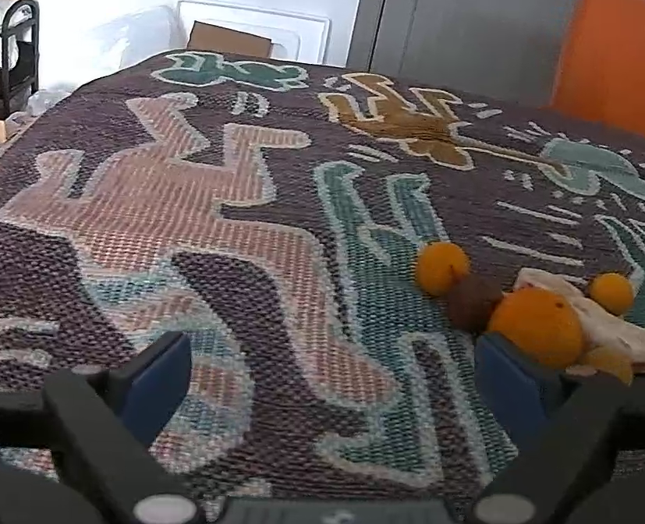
- Is the distance from the camera to the spot at (251, 80) greater than the distance to the spot at (391, 320)? Write 1 for yes and 0 for no.
- 1
- What's the range from the camera to the spot at (40, 435)?
- 8.9 cm
- Depth comparison between the spot at (343, 248) and the spot at (587, 157): which is farther?
- the spot at (587, 157)
- Between the spot at (40, 435) and the spot at (8, 51), how far is it?
- 176.0 cm
- Does the spot at (8, 51) or the spot at (310, 367) sit farther from the camera?
- the spot at (8, 51)
- For the log: distance between the spot at (310, 367) and the spot at (343, 248)?
- 8.0 cm
